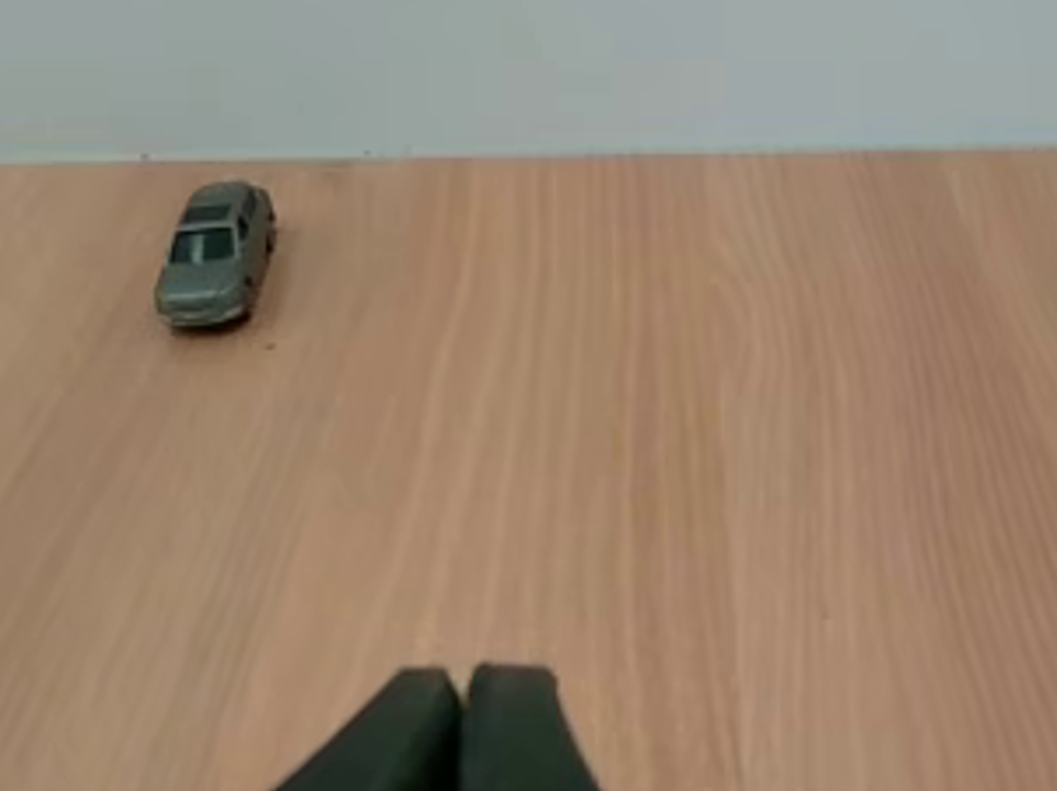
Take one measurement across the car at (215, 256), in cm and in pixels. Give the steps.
Physical size ~ 2.8 cm
Edge pixels: (172, 240), (264, 275)
Size in pixels = sqrt((264 - 172)**2 + (275 - 240)**2) = 98 px
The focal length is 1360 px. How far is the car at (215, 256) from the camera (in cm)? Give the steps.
Depth = focal length * physical size / size in pixels = 1360 * 2.8 / 98 = 38.9 cm
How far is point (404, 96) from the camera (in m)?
0.48
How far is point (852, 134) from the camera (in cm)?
48.7
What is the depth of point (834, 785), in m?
0.26
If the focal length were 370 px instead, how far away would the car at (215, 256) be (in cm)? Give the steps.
Depth = focal length * physical size / size in pixels = 370 * 2.8 / 98 = 10.6 cm
